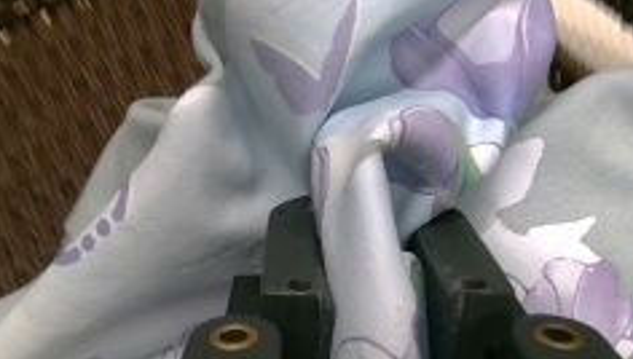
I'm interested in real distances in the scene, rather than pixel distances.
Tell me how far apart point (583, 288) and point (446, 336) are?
35 millimetres

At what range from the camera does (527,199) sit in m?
0.109

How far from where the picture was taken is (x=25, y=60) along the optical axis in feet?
0.870

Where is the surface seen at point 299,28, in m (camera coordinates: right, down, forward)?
(-0.003, -0.024, 0.095)

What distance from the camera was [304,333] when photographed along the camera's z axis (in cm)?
7.7

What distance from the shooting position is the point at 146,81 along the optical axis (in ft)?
0.837

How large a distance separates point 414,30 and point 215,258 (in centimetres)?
5.3

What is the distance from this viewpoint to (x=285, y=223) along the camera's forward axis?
0.096 meters

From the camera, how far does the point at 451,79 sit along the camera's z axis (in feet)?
0.337

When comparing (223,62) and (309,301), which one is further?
(223,62)

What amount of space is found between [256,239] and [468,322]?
4.5 centimetres

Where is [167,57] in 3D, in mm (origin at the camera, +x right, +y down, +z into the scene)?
(-67, -54, 262)

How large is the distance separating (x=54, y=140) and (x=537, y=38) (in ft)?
0.662

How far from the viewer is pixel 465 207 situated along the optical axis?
0.364ft

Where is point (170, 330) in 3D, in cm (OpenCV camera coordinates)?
(-2.9, 3.0, 11.4)

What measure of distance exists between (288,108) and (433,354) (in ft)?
0.147

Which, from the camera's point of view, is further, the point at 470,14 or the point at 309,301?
the point at 470,14

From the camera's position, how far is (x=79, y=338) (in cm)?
10.4

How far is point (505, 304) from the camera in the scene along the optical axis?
76mm

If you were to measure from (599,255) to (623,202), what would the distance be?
0.040 ft

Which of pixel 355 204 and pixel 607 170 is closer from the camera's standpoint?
pixel 355 204
